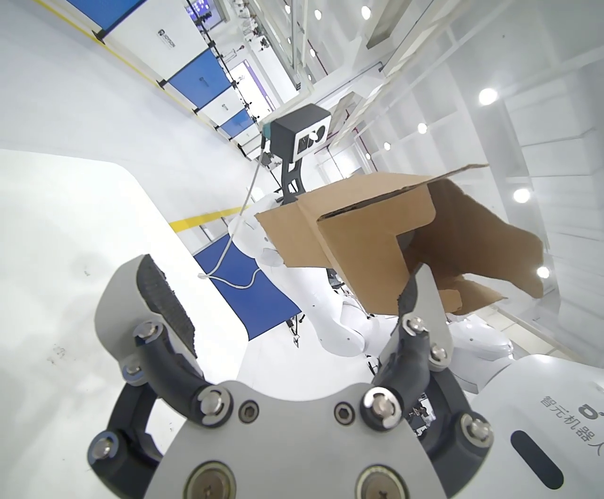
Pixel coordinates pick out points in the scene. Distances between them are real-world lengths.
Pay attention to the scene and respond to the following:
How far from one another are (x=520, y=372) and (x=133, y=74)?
4.39m

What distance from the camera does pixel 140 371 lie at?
0.08m

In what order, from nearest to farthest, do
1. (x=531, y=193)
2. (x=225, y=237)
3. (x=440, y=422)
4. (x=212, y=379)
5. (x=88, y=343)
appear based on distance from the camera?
(x=440, y=422)
(x=88, y=343)
(x=212, y=379)
(x=225, y=237)
(x=531, y=193)

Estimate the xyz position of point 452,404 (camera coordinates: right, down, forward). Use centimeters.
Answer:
(5.1, 4.7, 6.8)

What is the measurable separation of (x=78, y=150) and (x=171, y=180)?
0.96m

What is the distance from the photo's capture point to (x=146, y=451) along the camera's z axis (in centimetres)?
6.4

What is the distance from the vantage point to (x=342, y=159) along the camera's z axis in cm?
729.3

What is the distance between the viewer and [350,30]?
16.326 feet

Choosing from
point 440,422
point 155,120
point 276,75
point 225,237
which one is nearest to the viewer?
point 440,422

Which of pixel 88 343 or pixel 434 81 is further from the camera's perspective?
pixel 434 81

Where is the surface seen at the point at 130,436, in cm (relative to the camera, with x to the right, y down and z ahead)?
(-5.1, 5.6, 6.5)

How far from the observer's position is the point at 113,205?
472 millimetres

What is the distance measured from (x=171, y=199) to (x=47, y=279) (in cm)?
211.8

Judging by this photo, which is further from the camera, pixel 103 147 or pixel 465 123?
pixel 465 123

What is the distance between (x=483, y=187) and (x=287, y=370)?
5.59 meters

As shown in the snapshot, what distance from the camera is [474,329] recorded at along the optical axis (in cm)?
44.7

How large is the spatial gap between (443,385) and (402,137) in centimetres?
730.8

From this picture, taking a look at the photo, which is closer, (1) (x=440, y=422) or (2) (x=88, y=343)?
(1) (x=440, y=422)

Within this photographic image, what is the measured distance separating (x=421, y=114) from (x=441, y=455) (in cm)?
678.8

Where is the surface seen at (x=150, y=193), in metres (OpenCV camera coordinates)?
(-1.224, -0.531, 1.887)

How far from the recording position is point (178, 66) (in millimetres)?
3408

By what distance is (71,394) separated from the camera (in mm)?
247

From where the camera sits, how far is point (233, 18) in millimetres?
5240
